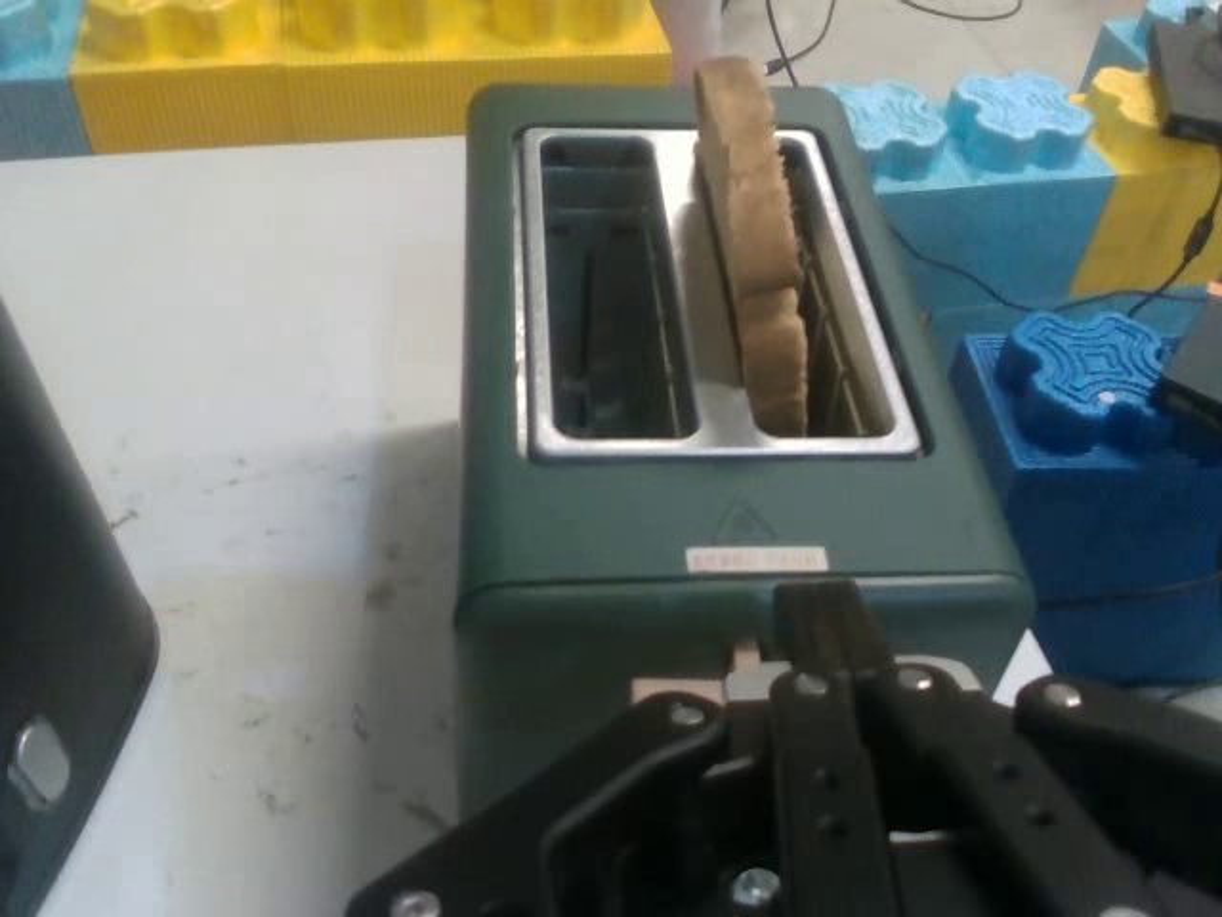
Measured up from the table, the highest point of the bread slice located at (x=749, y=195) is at 20.5cm.
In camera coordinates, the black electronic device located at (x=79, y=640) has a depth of 33.9cm.
